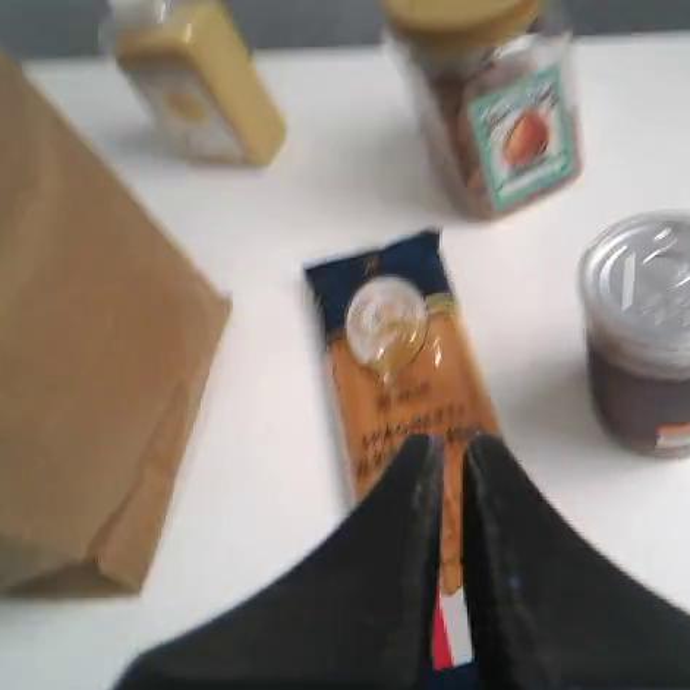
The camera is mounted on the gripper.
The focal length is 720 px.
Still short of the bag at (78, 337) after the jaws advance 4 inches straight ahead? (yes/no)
Yes
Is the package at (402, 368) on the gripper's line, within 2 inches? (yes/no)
No
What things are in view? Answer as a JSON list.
["brown paper bag", "spaghetti packet", "yellow bottle", "jar with a yellowish lid", "dark container with a clear lid", "black gripper fingers", "white table"]
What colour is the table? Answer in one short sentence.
The table is white.
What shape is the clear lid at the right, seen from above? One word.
Round
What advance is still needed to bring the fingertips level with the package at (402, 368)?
Approximately 11.2 inches
